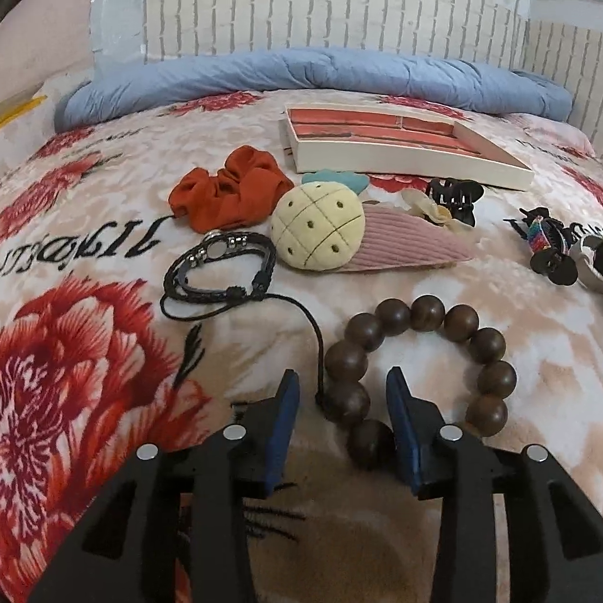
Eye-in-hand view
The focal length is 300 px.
Would the pink clip @ [414, 242] sit on the left once the photo is rotated through 180 degrees?
yes
If a robot sorting these two by position mixed up its rule and ordered them left-to-right instead of right-to-left, which comes first, the pink clip @ [414, 242] or the orange scrunchie?
the orange scrunchie
Pushing it away from the image centre, which direction does the flowered bed cover @ [556, 383] go: right or left?
right
